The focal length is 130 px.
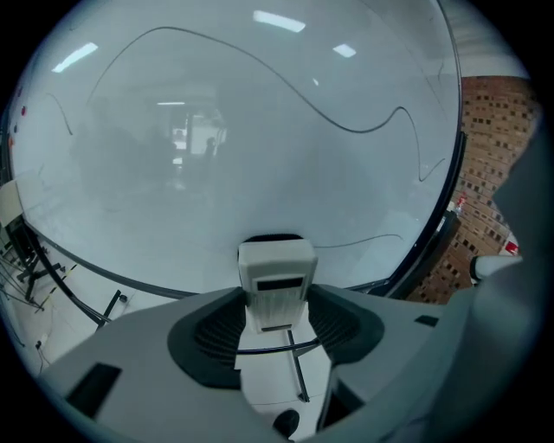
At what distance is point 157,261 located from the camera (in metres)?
0.11

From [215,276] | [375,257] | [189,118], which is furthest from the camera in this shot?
[375,257]

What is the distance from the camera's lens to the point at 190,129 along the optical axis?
0.07 meters

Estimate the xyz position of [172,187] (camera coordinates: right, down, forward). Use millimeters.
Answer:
(-81, -25, 85)

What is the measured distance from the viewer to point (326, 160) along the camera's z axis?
3.80 inches

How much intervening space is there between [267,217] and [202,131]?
83 millimetres

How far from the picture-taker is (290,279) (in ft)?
0.27

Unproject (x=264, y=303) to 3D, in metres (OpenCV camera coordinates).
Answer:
(-0.009, 0.064, 0.088)

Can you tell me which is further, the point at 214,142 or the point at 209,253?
the point at 209,253

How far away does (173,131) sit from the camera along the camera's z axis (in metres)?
0.07

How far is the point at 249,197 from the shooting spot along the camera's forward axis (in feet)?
0.33

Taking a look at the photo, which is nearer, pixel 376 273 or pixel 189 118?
pixel 189 118

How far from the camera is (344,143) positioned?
0.09 m

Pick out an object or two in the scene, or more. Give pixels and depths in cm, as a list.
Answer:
- board (260,131): 7.9 cm
- eraser (274,268): 7.8 cm

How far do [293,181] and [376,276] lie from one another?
0.876ft

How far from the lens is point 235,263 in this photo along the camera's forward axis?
12.9 centimetres

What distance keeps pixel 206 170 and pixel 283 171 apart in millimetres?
57

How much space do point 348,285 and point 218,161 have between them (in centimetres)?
26.3
